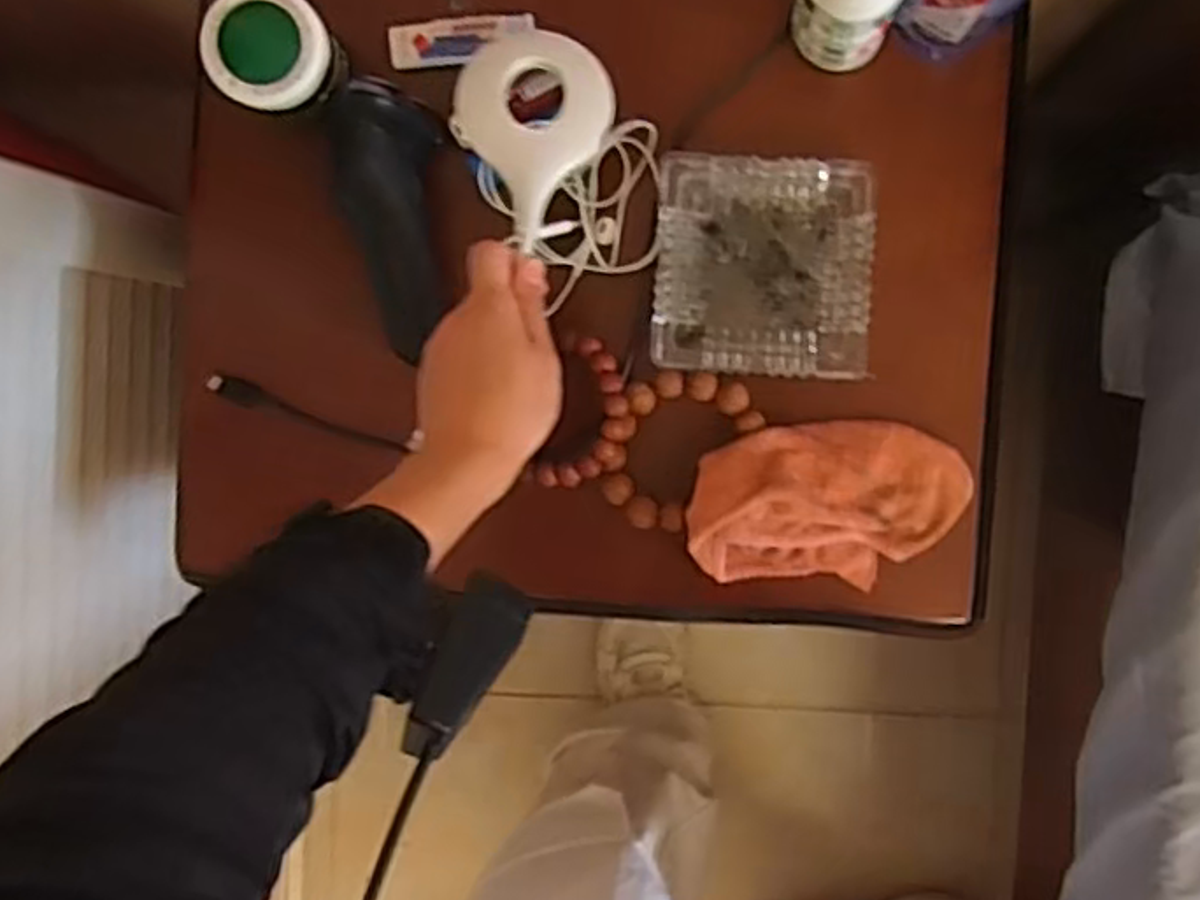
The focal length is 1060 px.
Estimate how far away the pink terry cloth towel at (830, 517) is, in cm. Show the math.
Opposite edges: (686, 506), (968, 506)
Real size ≈ 15.5 cm
Size in the image = 968 - 686 = 282 px
Depth = focal length · real size / size in the image = 1060 · 15.5 / 282 = 58.3 cm
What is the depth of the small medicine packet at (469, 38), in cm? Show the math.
Opposite edges: (387, 41), (535, 26)
Real size ≈ 8.3 cm
Size in the image = √((535 - 387)² + (41 - 26)²) = 149 px
Depth = focal length · real size / size in the image = 1060 · 8.3 / 149 = 59.0 cm
